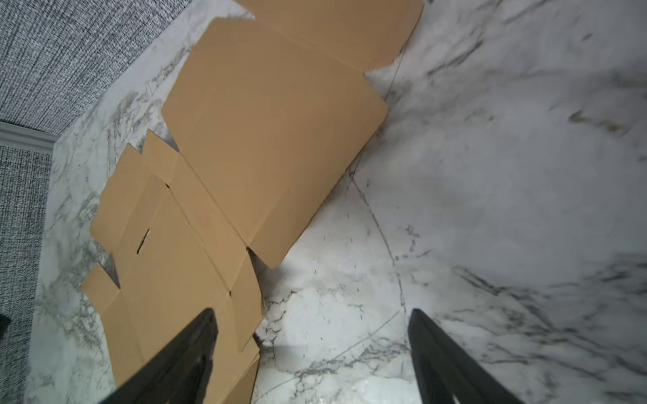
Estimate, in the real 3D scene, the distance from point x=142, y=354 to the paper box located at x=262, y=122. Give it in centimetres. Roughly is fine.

~28 cm

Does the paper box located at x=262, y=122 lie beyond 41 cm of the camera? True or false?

false

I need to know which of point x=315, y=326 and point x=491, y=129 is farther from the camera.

point x=315, y=326

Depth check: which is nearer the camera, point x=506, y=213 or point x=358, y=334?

point x=506, y=213

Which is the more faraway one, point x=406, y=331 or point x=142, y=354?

point x=142, y=354

